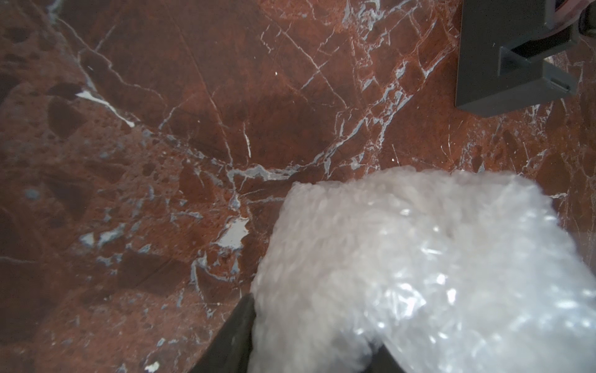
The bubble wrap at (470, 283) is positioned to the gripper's right.
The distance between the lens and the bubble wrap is six centimetres.
